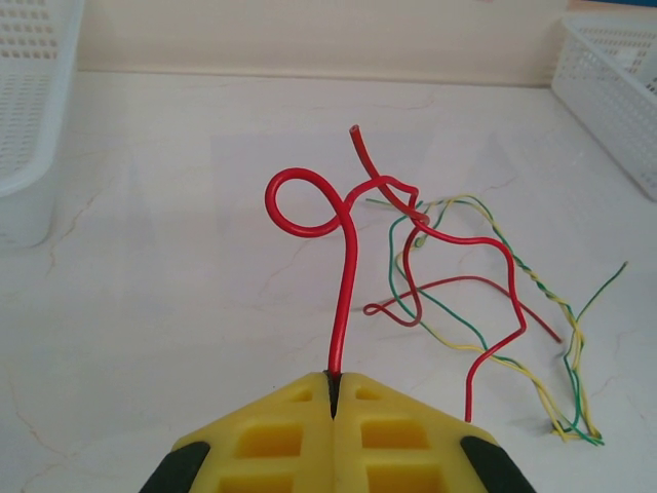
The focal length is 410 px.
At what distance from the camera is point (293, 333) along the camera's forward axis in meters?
0.335

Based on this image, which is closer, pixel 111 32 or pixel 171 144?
pixel 171 144

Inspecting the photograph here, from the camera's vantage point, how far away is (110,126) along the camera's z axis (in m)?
0.449

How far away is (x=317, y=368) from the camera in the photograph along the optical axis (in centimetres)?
32.0

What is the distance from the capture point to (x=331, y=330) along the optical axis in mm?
343

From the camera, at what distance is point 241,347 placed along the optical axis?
12.60 inches

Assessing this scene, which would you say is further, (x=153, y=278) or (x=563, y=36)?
(x=563, y=36)

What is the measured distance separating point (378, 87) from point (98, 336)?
48.7cm

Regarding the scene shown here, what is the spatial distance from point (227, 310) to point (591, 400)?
1.052 ft

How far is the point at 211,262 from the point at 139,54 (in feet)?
1.138

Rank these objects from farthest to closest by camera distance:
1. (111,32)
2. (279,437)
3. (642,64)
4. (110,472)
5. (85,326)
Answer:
(642,64), (111,32), (85,326), (110,472), (279,437)

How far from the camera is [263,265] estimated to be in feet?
1.216

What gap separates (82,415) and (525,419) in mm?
331

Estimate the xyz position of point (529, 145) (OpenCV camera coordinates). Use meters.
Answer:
(0.284, -0.143, 0.570)

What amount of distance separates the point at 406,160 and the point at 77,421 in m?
0.416

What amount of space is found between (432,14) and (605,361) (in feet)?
1.631

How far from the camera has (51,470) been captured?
250 mm

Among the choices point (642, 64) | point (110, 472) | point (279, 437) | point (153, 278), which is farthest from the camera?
point (642, 64)

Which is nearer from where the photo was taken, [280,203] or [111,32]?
[280,203]

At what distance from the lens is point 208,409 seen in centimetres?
28.8

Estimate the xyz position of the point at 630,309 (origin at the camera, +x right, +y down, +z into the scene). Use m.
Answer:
(0.313, 0.066, 0.414)

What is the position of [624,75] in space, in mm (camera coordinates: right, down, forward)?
(388, -224, 525)

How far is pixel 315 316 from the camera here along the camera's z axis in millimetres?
348
